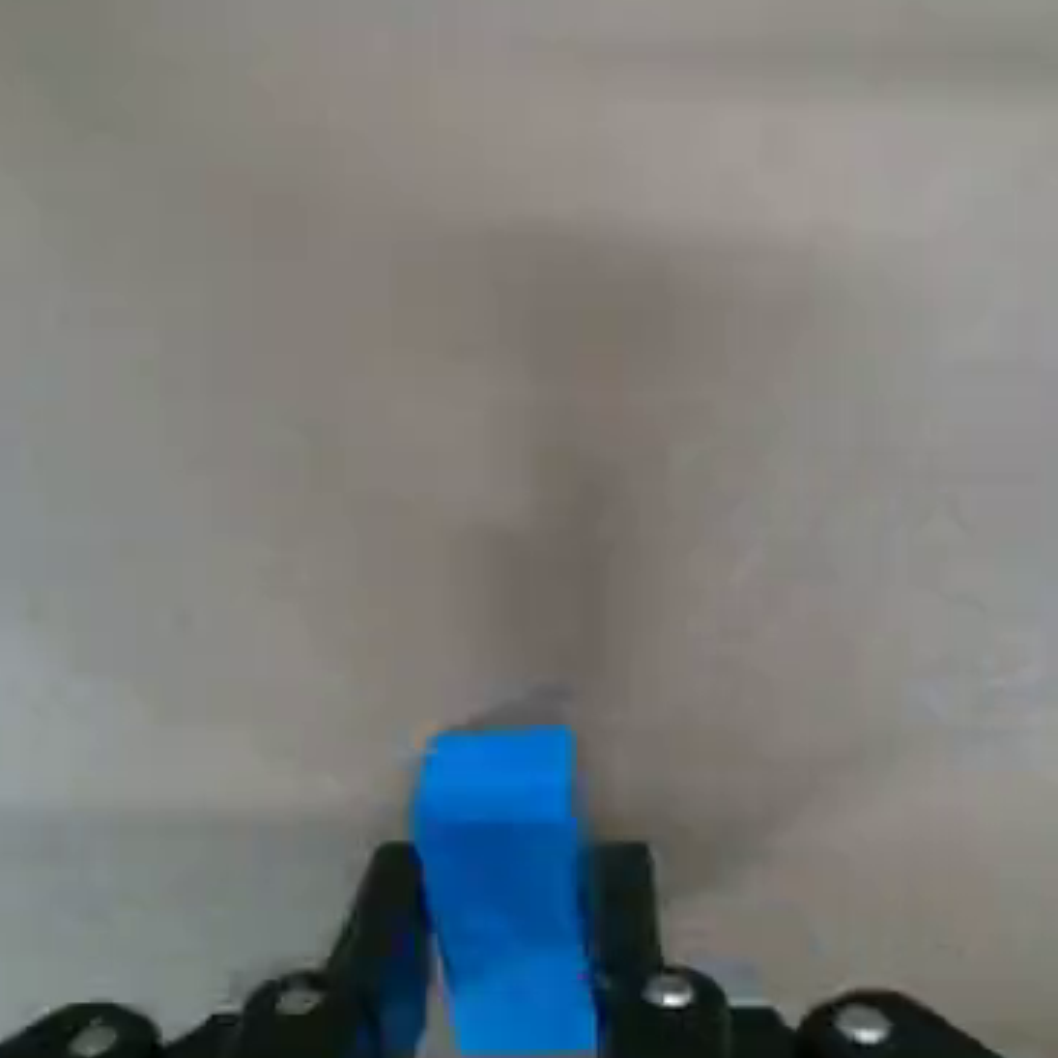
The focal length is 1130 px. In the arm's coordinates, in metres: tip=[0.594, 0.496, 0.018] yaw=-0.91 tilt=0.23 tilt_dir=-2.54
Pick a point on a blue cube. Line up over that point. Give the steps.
Blue cube: at (494, 847)
Where the gripper would land: (519, 890)
Offset right in the picture ≈ -0.002 m
Offset up in the picture ≈ 0.019 m
Picture right, in the arm's axes = (cos(yaw), sin(yaw)) = (cos(-0.91), sin(-0.91)) = (0.614, -0.790)
Picture up, in the arm's axes = (-sin(yaw), cos(yaw)) = (0.790, 0.614)
Move = offset right × picture right + offset up × picture up = -0.002 × (0.614, -0.790) + 0.019 × (0.790, 0.614) = (0.014, 0.013) m
Target = tip + move = (0.594, 0.496) + (0.014, 0.013) = (0.608, 0.509) m
Distance to move = √(0.014² + 0.013²) = 0.019 m
Lined up to begin with (within 0.02 m)? 0.019 < 0.02, so yes
